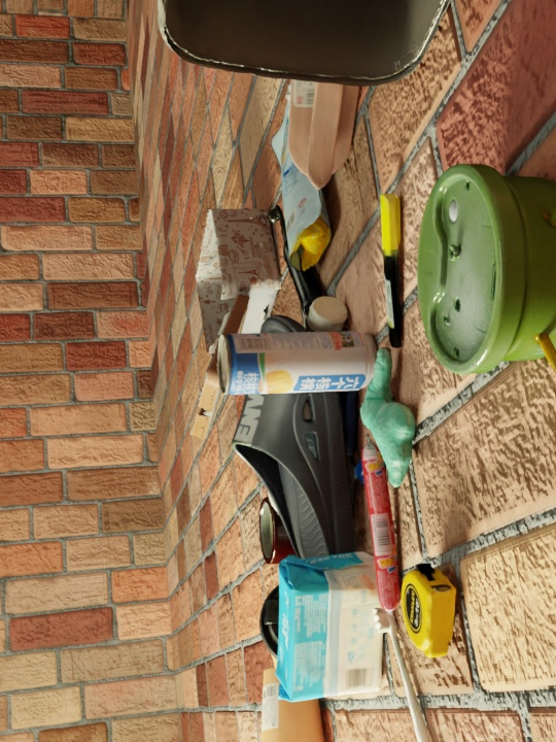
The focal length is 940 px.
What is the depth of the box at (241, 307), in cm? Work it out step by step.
Opposite edges: (210, 209), (205, 435)
True size ≈ 29.2 cm
Size in pixels = √((210 - 205)² + (435 - 209)²) = 226 px
Depth = focal length · true size / size in pixels = 940 · 29.2 / 226 = 121.5 cm
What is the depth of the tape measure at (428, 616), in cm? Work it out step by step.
Opposite edges: (430, 564), (424, 655)
True size ≈ 6.6 cm
Size in pixels = √((430 - 424)² + (655 - 564)²) = 91 px
Depth = focal length · true size / size in pixels = 940 · 6.6 / 91 = 68.2 cm
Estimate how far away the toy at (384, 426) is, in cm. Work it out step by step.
Opposite edges: (380, 348), (396, 487)
True size ≈ 11.4 cm
Size in pixels = √((396 - 380)² + (487 - 348)²) = 140 px
Depth = focal length · true size / size in pixels = 940 · 11.4 / 140 = 76.5 cm
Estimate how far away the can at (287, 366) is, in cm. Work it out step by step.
Opposite edges: (218, 365), (375, 360)
True size ≈ 13.8 cm
Size in pixels = √((375 - 218)² + (365 - 360)²) = 157 px
Depth = focal length · true size / size in pixels = 940 · 13.8 / 157 = 82.6 cm
